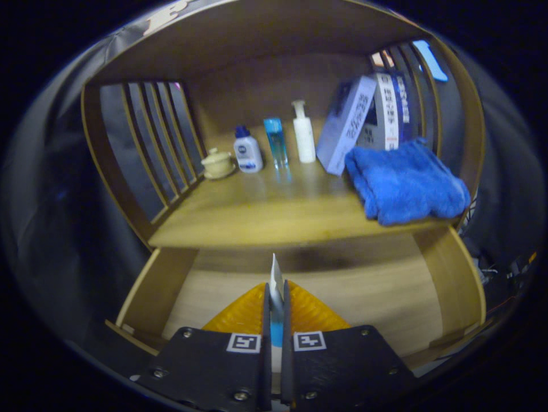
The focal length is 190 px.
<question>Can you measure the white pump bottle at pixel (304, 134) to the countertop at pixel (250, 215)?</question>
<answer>0.268 m</answer>
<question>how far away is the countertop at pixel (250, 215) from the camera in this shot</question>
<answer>0.298 m</answer>
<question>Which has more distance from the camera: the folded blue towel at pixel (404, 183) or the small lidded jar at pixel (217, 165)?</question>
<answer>The small lidded jar</answer>
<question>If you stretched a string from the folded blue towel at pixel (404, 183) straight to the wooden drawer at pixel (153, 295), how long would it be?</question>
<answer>0.428 m</answer>
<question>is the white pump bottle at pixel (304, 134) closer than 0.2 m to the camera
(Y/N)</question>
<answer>N</answer>
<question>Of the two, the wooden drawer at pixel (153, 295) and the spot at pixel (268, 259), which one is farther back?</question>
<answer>The spot at pixel (268, 259)</answer>
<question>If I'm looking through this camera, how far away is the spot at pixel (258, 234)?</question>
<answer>0.253 m</answer>
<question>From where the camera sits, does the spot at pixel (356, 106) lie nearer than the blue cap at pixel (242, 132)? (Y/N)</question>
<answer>Y</answer>
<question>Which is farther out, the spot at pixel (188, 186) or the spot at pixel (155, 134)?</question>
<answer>The spot at pixel (188, 186)</answer>
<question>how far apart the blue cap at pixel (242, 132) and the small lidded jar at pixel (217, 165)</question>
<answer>0.112 m</answer>
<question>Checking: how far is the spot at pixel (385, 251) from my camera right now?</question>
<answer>0.304 m</answer>
